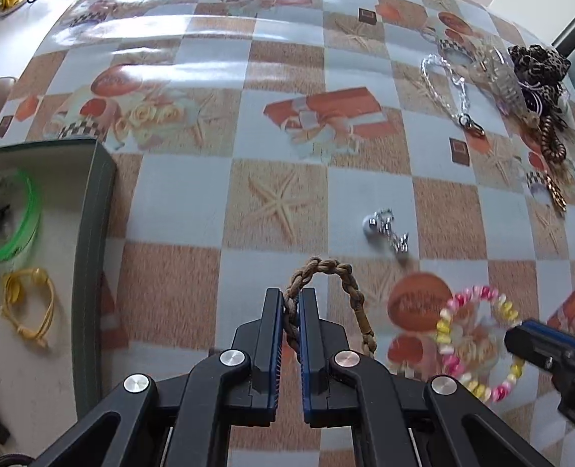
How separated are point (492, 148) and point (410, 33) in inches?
6.08

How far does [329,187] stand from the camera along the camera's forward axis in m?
0.210

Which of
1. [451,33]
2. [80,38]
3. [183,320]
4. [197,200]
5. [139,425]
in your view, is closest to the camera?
[139,425]

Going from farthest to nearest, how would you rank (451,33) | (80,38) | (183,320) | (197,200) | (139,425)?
(451,33)
(80,38)
(197,200)
(183,320)
(139,425)

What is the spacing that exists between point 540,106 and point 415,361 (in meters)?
0.321

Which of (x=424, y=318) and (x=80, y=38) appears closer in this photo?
(x=424, y=318)

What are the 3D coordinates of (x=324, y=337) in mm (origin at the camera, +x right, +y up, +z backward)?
(12, -33, -95)

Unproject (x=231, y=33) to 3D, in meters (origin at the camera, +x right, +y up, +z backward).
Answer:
(-0.053, 0.186, -0.243)

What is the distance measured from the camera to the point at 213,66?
23.0 centimetres

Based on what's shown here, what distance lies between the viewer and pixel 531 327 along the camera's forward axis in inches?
5.36

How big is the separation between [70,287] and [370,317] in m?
0.199

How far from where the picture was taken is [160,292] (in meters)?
0.179

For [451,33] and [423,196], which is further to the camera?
[451,33]

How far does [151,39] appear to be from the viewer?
0.233 m

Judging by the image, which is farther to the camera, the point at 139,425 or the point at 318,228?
the point at 318,228

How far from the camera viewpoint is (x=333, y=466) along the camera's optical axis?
0.158 meters

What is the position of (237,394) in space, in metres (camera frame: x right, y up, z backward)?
(-0.013, -0.042, -0.073)

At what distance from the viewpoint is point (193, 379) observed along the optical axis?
0.237 ft

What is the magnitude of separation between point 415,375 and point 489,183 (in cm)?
17.4

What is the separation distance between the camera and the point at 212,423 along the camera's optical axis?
0.058 meters

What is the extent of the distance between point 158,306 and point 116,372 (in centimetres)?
5.4

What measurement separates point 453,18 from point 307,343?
0.426 meters

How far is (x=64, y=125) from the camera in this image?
202mm
